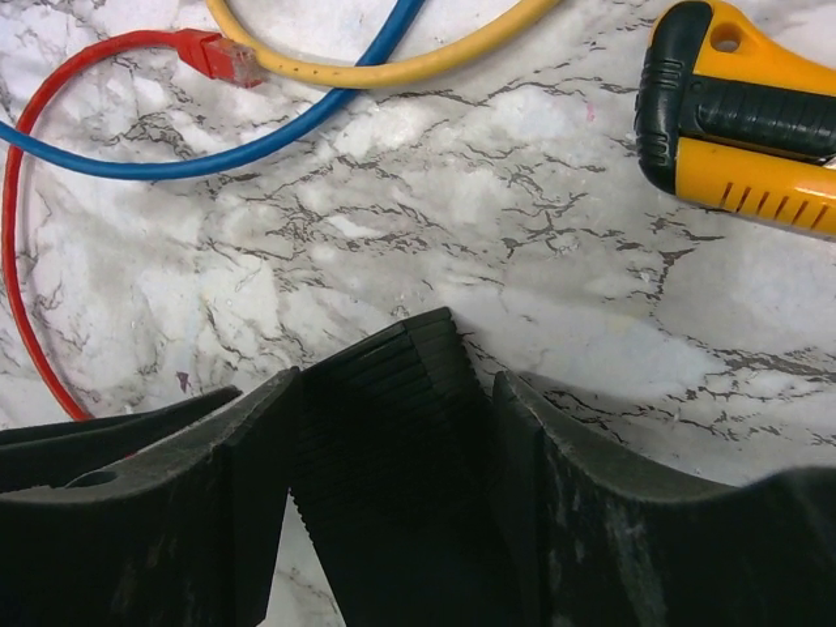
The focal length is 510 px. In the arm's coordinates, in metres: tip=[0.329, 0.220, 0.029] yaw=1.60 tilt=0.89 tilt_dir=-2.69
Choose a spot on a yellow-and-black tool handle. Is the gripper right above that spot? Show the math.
Yellow-and-black tool handle: pixel (736, 111)
Spot straight below the gripper: (402, 384)
Error right in the image ≈ 0.082 m
Error up in the image ≈ 0.063 m
Image right, in the arm's axes = (cos(yaw), sin(yaw)) = (cos(1.60), sin(1.60)) = (-0.029, 1.000)
Image up, in the arm's axes = (-sin(yaw), cos(yaw)) = (-1.000, -0.029)
Move = error right × image right + error up × image up = 0.082 × (-0.029, 1.000) + 0.063 × (-1.000, -0.029) = (-0.065, 0.080) m
Target = tip + move = (0.329, 0.220) + (-0.065, 0.080) = (0.264, 0.300) m
Length of the move = √((-0.065)² + 0.080²) = 0.103 m
Lined up (within 0.02 m)? 0.103 ≥ 0.02, so no
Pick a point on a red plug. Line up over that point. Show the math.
Red plug: pixel (210, 52)
Spot straight below the gripper: (402, 384)
Error right in the image ≈ -0.072 m
Error up in the image ≈ 0.108 m
Image right, in the arm's axes = (cos(yaw), sin(yaw)) = (cos(1.60), sin(1.60)) = (-0.029, 1.000)
Image up, in the arm's axes = (-sin(yaw), cos(yaw)) = (-1.000, -0.029)
Move = error right × image right + error up × image up = -0.072 × (-0.029, 1.000) + 0.108 × (-1.000, -0.029) = (-0.106, -0.075) m
Target = tip + move = (0.329, 0.220) + (-0.106, -0.075) = (0.223, 0.145) m
Length of the move = √((-0.106)² + (-0.075)²) = 0.130 m
Lined up already (within 0.02 m)? 0.130 ≥ 0.02, so no
